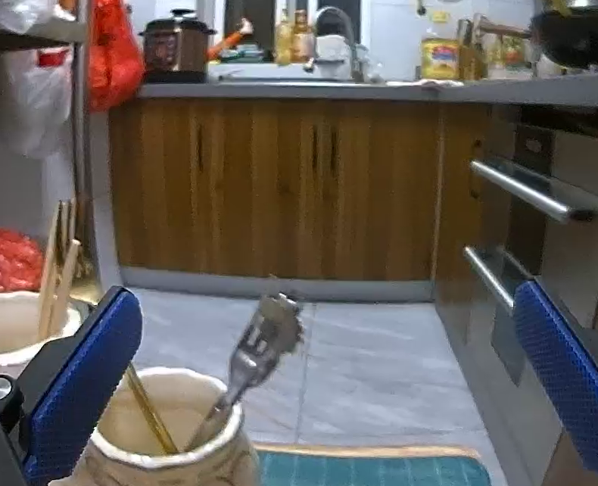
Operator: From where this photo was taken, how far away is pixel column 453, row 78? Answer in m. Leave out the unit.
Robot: 1.70
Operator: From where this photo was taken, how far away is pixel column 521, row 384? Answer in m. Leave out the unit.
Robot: 0.79
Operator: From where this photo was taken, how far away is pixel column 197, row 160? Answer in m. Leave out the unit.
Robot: 1.61
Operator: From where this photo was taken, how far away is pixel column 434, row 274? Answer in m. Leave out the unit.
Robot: 1.65
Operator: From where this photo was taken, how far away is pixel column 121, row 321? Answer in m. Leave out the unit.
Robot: 0.11
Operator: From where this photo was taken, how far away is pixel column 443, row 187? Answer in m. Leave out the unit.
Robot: 1.52
